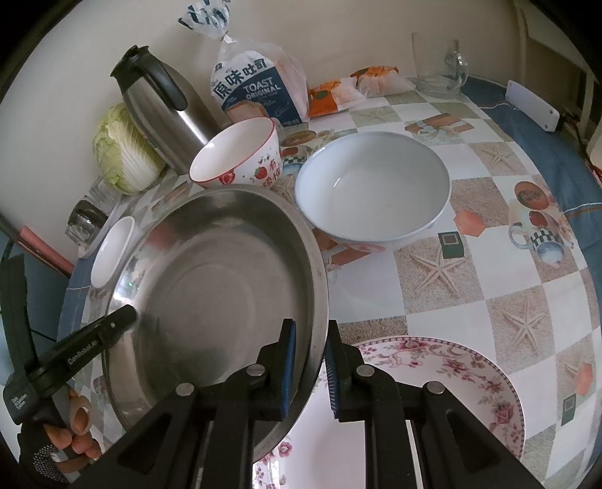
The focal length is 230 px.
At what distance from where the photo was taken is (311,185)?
17.4cm

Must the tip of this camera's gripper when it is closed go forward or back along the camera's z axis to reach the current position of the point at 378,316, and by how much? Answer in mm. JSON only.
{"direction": "forward", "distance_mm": 31}

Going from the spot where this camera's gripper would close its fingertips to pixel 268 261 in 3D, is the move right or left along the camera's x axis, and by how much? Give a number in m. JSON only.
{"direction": "left", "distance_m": 0.030}

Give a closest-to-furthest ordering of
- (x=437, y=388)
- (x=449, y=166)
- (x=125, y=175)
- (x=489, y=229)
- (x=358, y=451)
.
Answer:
(x=437, y=388), (x=358, y=451), (x=489, y=229), (x=449, y=166), (x=125, y=175)

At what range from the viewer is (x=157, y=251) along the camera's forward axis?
21.2cm

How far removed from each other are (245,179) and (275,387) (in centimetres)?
19.9

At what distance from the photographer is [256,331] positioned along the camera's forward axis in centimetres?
15.8

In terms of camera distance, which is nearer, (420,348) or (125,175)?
(420,348)

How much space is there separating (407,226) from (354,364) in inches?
4.31

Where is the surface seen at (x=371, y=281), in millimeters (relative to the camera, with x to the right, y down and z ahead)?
(51, 13, 174)

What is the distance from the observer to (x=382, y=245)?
0.431 feet

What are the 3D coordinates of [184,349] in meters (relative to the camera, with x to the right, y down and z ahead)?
(-0.105, 0.073, 0.171)

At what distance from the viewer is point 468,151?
19.5cm

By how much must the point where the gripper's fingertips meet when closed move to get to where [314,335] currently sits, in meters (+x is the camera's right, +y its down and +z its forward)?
(0.003, -0.002, -0.020)

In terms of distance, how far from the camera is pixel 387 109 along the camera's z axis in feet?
0.893

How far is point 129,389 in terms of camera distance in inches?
5.61

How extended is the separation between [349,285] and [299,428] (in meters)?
0.114

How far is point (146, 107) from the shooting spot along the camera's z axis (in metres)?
0.247

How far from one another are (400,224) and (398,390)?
0.123m

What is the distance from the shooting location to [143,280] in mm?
205

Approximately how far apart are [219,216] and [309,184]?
9.0 cm

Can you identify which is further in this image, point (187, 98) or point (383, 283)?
point (187, 98)

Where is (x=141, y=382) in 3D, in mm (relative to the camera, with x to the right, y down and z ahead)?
(-155, 112, 157)

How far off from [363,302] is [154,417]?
151mm

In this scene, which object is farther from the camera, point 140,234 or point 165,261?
point 140,234

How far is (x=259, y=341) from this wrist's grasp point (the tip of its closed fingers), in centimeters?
4.5

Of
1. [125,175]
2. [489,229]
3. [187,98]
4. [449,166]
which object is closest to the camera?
[489,229]
